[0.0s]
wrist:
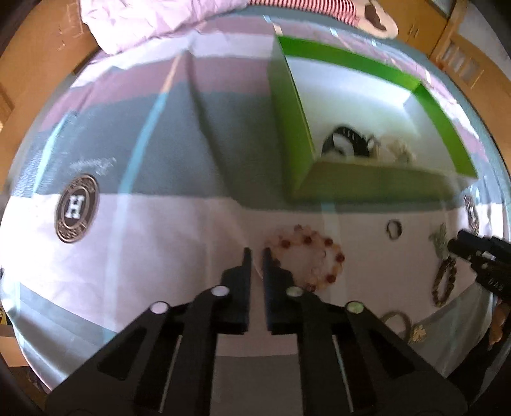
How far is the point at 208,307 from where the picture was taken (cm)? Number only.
7

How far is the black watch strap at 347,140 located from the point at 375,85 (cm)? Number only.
16

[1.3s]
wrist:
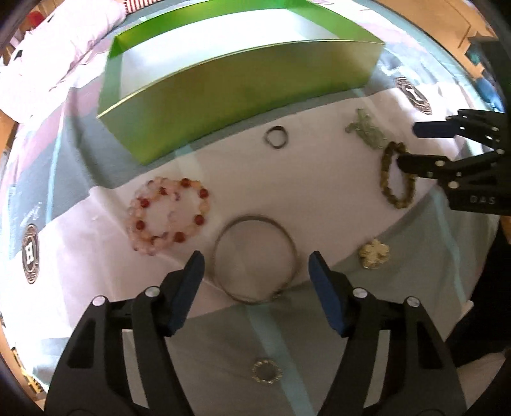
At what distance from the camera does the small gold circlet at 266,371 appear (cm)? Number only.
10

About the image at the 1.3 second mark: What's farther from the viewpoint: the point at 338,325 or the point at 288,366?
point at 288,366

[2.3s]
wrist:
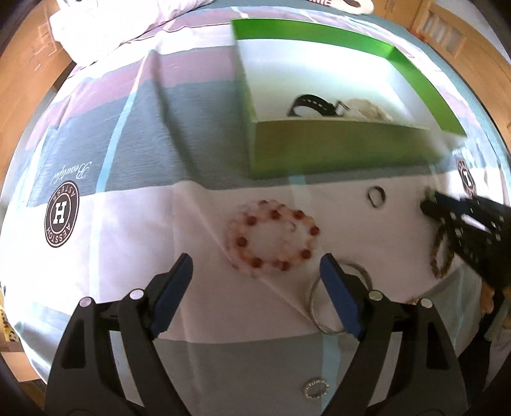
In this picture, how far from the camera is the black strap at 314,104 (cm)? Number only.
19

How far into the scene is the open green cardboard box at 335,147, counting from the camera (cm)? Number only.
13

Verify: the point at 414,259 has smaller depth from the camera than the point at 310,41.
yep

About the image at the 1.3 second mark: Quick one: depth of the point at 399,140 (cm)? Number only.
17

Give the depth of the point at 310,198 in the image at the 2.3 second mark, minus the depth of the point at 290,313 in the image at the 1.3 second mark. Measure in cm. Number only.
4

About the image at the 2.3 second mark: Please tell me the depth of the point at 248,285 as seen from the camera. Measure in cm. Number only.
14

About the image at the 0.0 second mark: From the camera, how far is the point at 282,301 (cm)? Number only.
8

